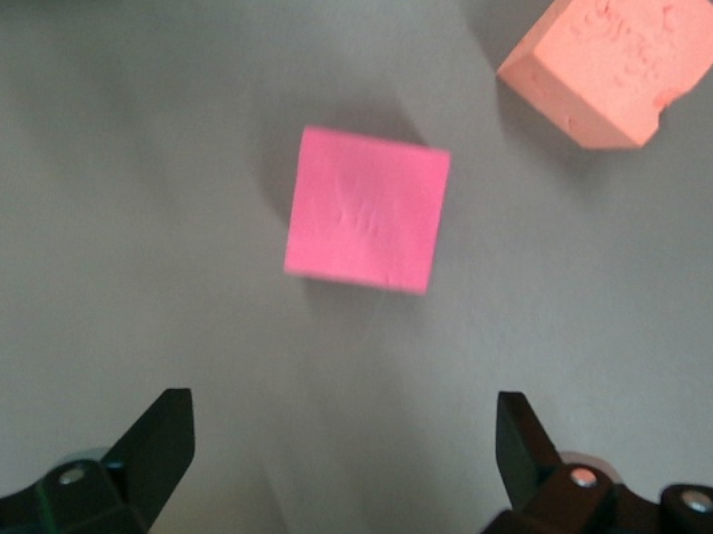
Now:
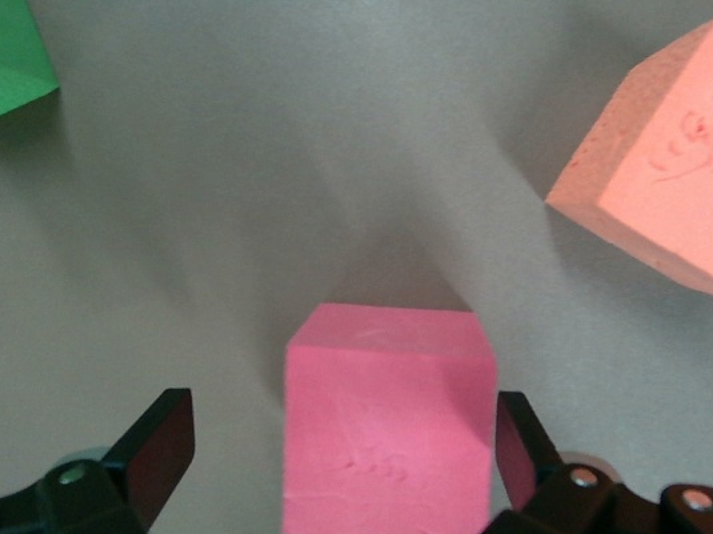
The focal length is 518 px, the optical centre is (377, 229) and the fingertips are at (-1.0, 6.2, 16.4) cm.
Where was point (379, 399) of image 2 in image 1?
[365, 175]
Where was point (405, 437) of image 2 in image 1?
[381, 204]
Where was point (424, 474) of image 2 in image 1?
[392, 230]
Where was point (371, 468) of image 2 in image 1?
[354, 222]
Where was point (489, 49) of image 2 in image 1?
out of view
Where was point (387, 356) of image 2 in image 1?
[374, 145]
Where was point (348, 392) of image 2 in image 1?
[342, 169]
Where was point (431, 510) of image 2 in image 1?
[393, 256]
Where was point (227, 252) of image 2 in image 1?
[243, 82]
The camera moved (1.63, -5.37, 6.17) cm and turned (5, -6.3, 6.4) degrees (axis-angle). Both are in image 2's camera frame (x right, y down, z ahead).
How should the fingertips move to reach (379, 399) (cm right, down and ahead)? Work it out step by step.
Same point in image 1: (365, 175)
Lens distortion: small
Without the rotation = (365, 175) rotated by (-5, 6.3, -6.4) degrees = (418, 219)
Disparity in y = 219 − 399 = -180 px
Pixels from centre = 219 − 229 = -10 px
Depth = (focal length × move down − pixels from centre × move ahead) / disparity = (518 × (-5.37) − (-10) × 6.17) / (-180) = (-2781.66 − (-61.7)) / (-180) = -2719.96 / (-180) = 15.1 cm
Right of the camera = (x − centre x) × depth / focal length = (379 − 377) × 15.1 / 518 = 0.1 cm
Down from the camera = (y − centre y) × depth / focal length = (399 − 229) × 15.1 / 518 = 5.0 cm
From the fingertips = (right, down, depth) − fingertips = (0.1, 5.0, 15.1) − (-1.0, 6.2, 16.4) = (1.1, -1.2, -1.3) cm
If I closed now, would that point be between the fingertips? maybe
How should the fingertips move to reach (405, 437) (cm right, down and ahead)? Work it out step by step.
Same point in image 1: (381, 204)
Lens distortion: small
Without the rotation = (381, 204) rotated by (-5, 6.3, -6.4) degrees = (438, 246)
Disparity in y = 246 − 437 = -191 px
Pixels from centre = 246 − 229 = 17 px
Depth = (focal length × move down − pixels from centre × move ahead) / disparity = (518 × (-5.37) − 17 × 6.17) / (-191) = (-2781.66 − 104.89) / (-191) = -2886.55 / (-191) = 15.1 cm
Right of the camera = (x − centre x) × depth / focal length = (405 − 377) × 15.1 / 518 = 0.8 cm
Down from the camera = (y − centre y) × depth / focal length = (437 − 229) × 15.1 / 518 = 6.1 cm
From the fingertips = (right, down, depth) − fingertips = (0.8, 6.1, 15.1) − (-1.0, 6.2, 16.4) = (1.8, -0.1, -1.3) cm
If I closed now, would that point be between the fingertips? yes
